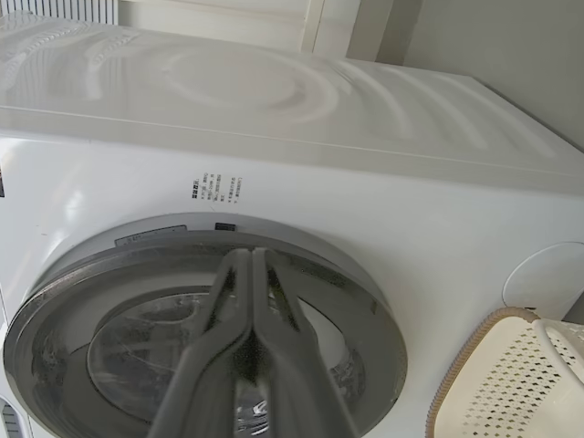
Query: Depth estimate for the basket @ (x=530, y=428), please.
Result: 65.9cm
Query: Report the depth value at the machine @ (x=294, y=162).
Result: 43.5cm
Query: Is the point at (x=59, y=407) less than 130cm out from the lens? Return a boolean.
Result: true
Query: The point at (x=355, y=216) is how far from the camera?
Result: 47.4cm
Query: Need the farther of the point at (x=153, y=224) and the point at (x=305, y=7) from the camera.
Result: the point at (x=305, y=7)
Query: Of the point at (x=468, y=137) and the point at (x=329, y=259), is the latter farther from the camera? Return a boolean.
Result: false
Query: I'm checking: the point at (x=120, y=386) further than 20cm from the camera? Return a boolean.
Result: true
